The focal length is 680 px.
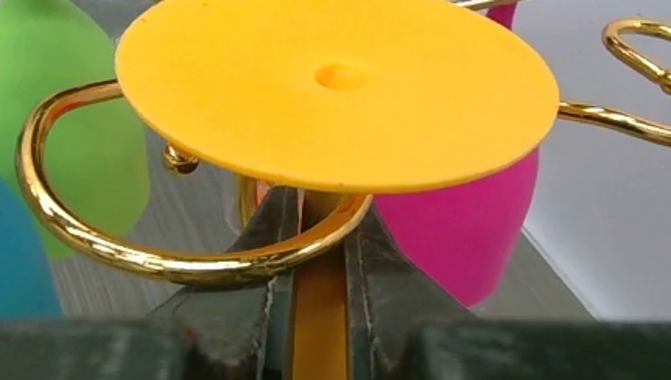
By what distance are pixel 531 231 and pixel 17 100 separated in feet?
1.868

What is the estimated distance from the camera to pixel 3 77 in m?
0.250

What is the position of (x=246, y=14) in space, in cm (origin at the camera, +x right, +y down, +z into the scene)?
(-1.7, -3.4, 12.7)

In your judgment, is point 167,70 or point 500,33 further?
point 500,33

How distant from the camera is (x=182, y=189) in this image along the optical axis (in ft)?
1.979

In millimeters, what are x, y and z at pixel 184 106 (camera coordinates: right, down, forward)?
(-23, -13, 102)

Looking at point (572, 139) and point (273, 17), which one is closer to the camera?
point (273, 17)

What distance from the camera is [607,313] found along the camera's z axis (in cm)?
64.4

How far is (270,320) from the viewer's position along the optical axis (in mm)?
82

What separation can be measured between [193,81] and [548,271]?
61.2 centimetres

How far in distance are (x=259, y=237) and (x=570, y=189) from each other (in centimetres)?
60.4

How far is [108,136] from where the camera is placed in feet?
0.864

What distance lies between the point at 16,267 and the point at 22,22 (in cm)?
10.1

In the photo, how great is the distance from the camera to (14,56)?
24.8cm

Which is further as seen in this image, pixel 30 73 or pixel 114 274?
pixel 114 274

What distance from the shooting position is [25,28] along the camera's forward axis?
0.810 ft

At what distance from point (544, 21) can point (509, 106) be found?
60.2cm

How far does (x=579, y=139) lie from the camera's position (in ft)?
2.124

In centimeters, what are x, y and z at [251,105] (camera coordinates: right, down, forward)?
(-1.3, -1.3, 10.6)

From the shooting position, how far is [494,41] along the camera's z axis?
0.128 meters

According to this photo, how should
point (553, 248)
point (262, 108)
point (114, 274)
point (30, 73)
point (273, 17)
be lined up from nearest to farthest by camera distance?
point (262, 108), point (273, 17), point (30, 73), point (114, 274), point (553, 248)

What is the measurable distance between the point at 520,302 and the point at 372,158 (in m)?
0.562

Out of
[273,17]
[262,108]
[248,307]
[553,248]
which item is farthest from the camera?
[553,248]
